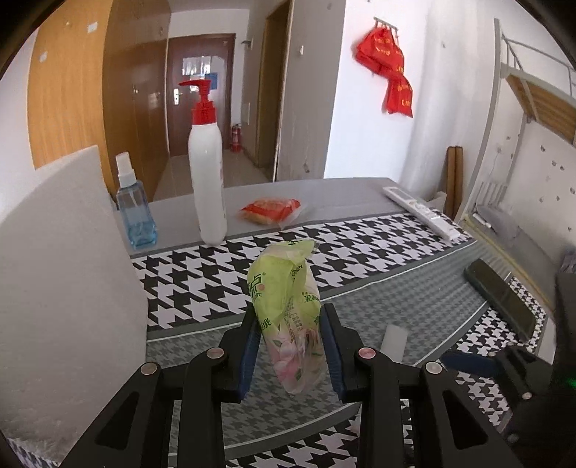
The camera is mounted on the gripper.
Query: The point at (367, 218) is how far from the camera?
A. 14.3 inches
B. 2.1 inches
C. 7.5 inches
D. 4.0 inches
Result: A. 14.3 inches
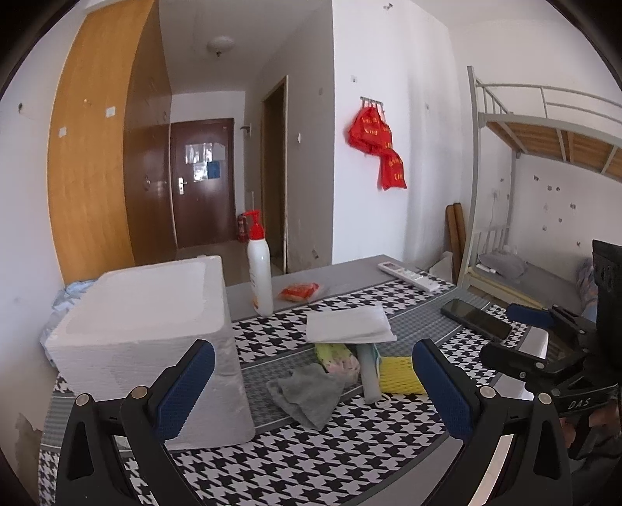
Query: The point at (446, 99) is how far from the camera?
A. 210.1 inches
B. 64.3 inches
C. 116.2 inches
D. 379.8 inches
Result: B. 64.3 inches
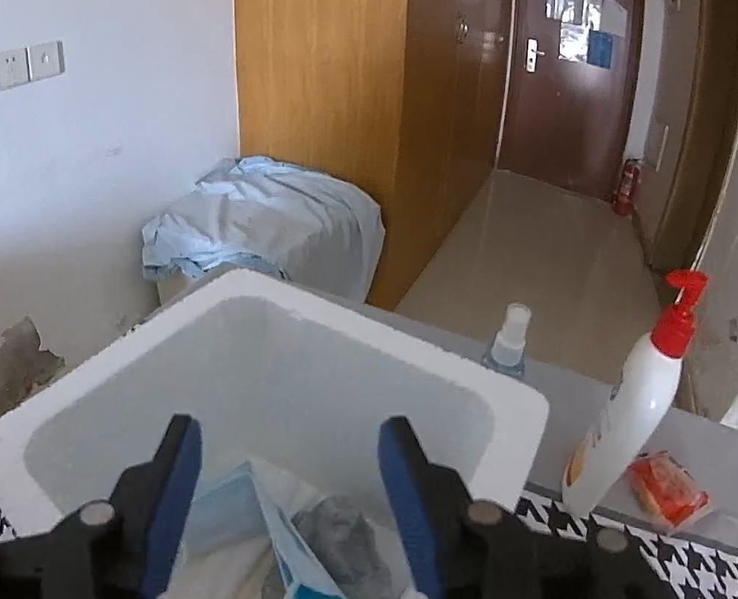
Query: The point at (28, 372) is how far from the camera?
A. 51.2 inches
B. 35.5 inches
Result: B. 35.5 inches
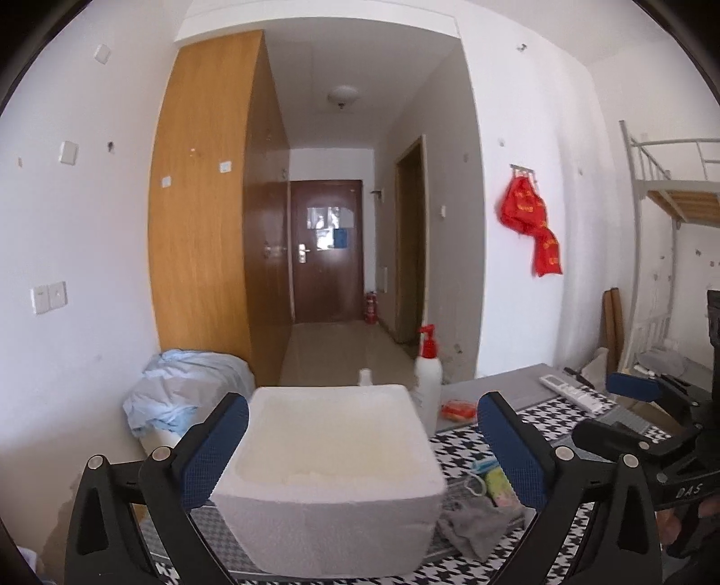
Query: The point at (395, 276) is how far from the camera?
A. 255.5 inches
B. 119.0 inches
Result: B. 119.0 inches
